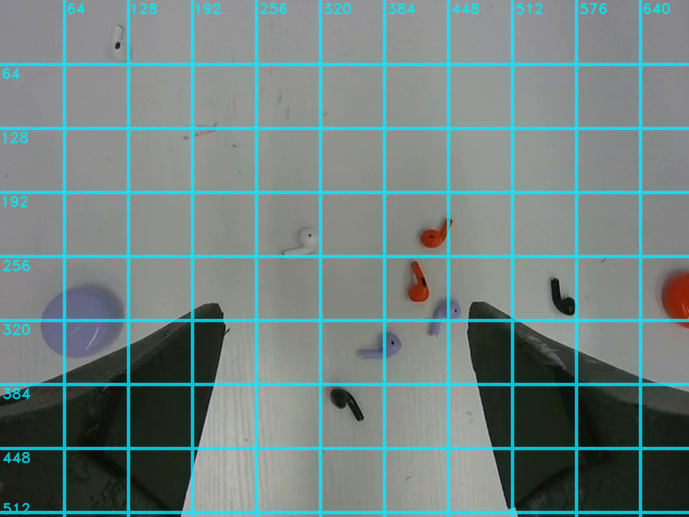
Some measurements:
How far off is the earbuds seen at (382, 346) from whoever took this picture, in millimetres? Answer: I'd estimate 341mm.
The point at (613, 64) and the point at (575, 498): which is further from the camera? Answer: The point at (613, 64) sits farther back.
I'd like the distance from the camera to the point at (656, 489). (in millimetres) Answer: Around 61mm.
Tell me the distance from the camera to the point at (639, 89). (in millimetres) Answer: It's roughly 401mm from the lens.
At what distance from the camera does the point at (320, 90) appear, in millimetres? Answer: Approximately 371mm.
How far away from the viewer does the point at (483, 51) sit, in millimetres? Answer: Close to 391mm.
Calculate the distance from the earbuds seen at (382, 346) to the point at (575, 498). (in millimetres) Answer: Just about 263mm.
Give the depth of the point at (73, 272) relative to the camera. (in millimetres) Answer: I'd estimate 333mm.
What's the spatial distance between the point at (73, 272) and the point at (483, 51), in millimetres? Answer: It comes to 387mm.
